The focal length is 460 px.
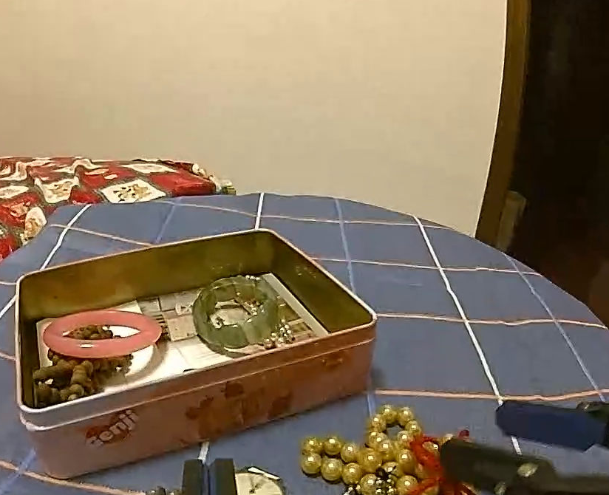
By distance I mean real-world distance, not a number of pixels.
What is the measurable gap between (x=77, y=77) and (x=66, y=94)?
0.12 meters

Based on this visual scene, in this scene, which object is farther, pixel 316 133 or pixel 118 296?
pixel 316 133

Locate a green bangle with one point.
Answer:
[236, 312]

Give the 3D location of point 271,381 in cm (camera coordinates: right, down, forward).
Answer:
(-1.6, 6.9, 22.8)

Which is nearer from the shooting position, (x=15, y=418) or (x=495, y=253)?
(x=15, y=418)

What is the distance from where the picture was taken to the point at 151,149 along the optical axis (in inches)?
69.59

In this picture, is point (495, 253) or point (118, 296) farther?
point (495, 253)

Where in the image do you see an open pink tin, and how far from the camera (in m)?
(205, 415), 0.213 m

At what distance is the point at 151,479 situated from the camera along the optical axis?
192mm

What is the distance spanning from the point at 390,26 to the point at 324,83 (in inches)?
11.71

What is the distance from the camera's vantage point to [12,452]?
185 millimetres

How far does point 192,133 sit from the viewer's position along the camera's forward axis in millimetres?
1678

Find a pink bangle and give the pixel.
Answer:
(100, 332)

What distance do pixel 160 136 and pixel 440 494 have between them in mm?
1761

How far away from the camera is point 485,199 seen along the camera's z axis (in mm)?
1390

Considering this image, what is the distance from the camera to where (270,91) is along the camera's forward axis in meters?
1.52

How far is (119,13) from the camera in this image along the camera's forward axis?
5.107ft

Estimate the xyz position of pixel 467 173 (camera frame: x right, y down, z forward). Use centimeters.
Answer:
(52.5, -25.5, 138.8)

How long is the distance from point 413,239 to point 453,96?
1008 mm

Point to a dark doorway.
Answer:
(590, 90)

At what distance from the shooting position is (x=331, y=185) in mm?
1578
